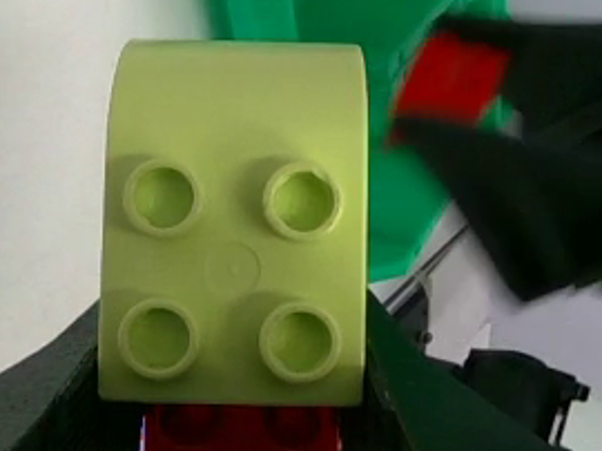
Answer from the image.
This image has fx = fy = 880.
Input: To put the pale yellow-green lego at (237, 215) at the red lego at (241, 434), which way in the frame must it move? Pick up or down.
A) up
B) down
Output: B
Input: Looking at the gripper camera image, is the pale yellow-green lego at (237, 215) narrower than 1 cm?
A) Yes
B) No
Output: B
